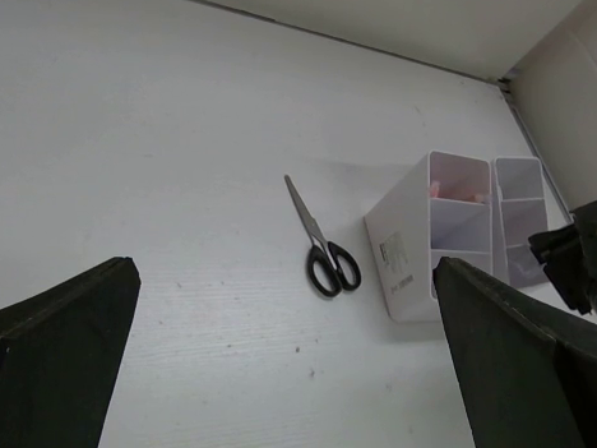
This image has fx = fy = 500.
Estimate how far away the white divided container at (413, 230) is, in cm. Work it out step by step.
True span: about 13.8 cm
Edges: (370, 236), (491, 236)
Span in pixels = 491 - 370 = 121 px
Distance from the camera = focal length * true span / span in pixels = 500 * 13.8 / 121 = 57.0 cm
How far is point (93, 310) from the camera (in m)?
0.120
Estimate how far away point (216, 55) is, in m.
0.651
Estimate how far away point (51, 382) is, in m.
0.100
